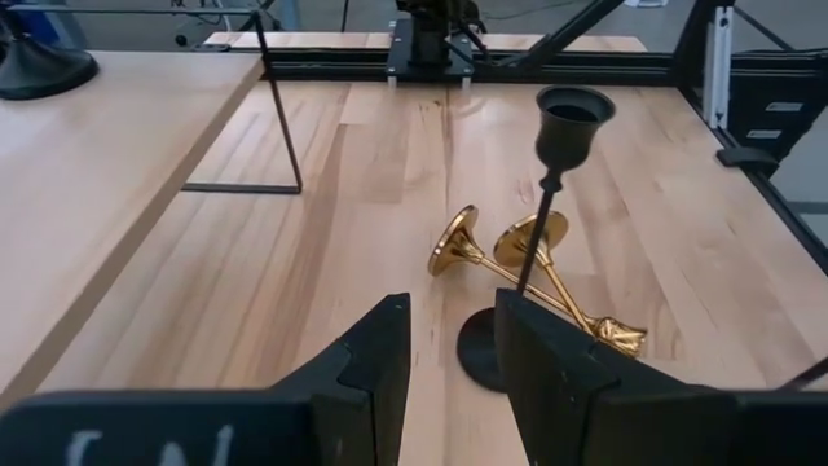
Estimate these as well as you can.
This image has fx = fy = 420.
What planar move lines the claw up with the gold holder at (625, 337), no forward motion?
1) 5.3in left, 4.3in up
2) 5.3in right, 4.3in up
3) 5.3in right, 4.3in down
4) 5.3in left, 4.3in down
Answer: 3
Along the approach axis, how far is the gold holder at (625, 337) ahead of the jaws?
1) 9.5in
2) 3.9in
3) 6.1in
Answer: 3
